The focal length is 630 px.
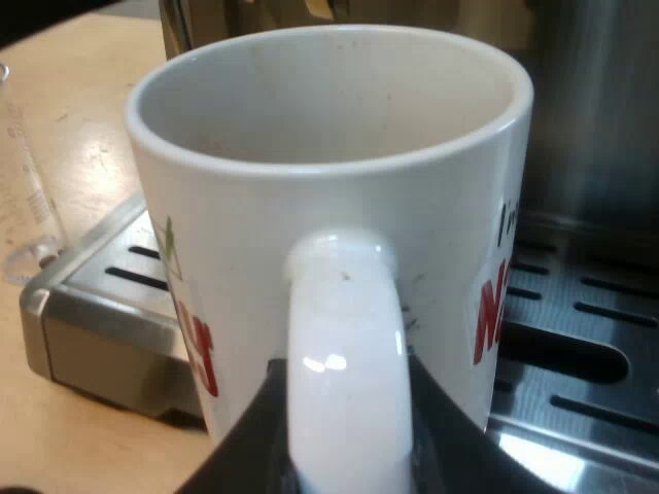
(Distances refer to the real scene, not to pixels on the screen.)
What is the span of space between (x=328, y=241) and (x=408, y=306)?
1.00 inches

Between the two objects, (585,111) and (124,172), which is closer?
(585,111)

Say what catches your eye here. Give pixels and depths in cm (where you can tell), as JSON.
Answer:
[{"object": "measuring glass", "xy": [25, 196]}, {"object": "drip tray", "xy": [92, 273], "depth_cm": 27.3}, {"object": "white mug", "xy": [330, 206], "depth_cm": 11.0}, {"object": "espresso machine", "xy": [596, 125], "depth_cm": 25.0}]

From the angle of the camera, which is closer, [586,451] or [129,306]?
[586,451]

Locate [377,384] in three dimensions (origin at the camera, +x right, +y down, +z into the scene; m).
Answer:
(0.005, 0.017, 0.084)

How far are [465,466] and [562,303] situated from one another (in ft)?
0.606

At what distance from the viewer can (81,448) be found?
0.269 meters

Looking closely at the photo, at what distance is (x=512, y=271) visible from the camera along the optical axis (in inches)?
10.17

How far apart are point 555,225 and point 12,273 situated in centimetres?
29.4

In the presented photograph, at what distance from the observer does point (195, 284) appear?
0.130 metres

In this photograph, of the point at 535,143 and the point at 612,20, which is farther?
the point at 535,143

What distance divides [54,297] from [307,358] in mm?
212

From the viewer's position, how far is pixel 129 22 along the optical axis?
2.223 ft

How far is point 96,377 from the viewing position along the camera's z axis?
0.889 feet

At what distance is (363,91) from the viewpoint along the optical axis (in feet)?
0.568

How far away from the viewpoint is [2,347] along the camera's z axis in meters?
0.318

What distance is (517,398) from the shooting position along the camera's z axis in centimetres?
21.1

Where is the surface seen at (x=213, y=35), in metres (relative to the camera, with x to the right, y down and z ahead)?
(-0.057, -0.102, 0.290)
